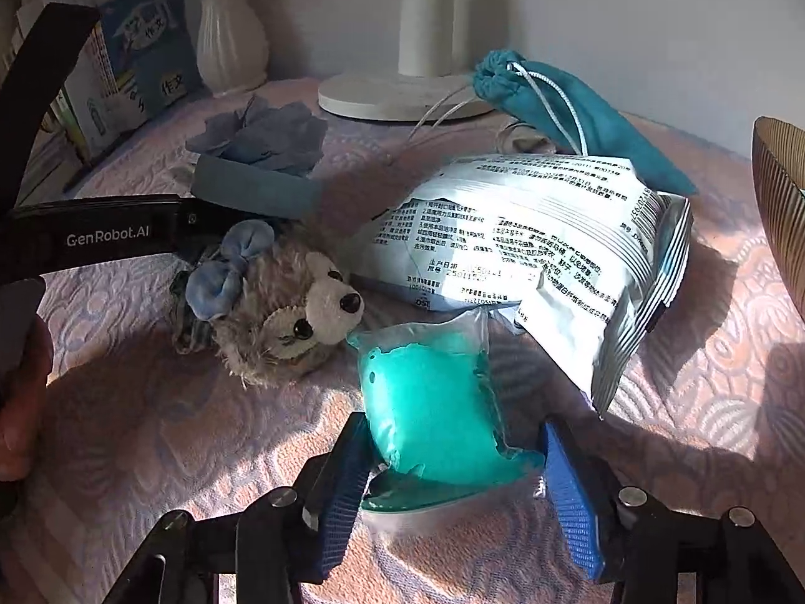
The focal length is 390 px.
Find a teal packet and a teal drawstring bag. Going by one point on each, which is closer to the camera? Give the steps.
Teal packet: at (435, 423), depth ≈ 10.1 cm
Teal drawstring bag: at (564, 110), depth ≈ 15.6 cm
Comparison: 10.1 < 15.6
Closer to the camera: teal packet
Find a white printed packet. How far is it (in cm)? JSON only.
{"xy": [571, 240], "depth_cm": 10.6}
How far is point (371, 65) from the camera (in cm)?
37.5
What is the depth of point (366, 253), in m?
0.156
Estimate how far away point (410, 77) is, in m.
0.298
